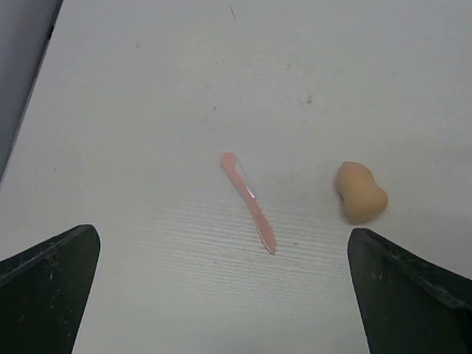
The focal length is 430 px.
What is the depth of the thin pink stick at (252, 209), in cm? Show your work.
Physical span ≈ 10.6 cm
Edge pixels: (224, 153), (274, 252)
Apparent span = sqrt((274 - 224)^2 + (252 - 153)^2) = 111 px
Depth = focal length * physical span / apparent span = 430 * 10.6 / 111 = 41.1 cm
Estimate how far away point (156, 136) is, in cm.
42.3
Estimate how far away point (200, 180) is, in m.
0.408
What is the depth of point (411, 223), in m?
0.387
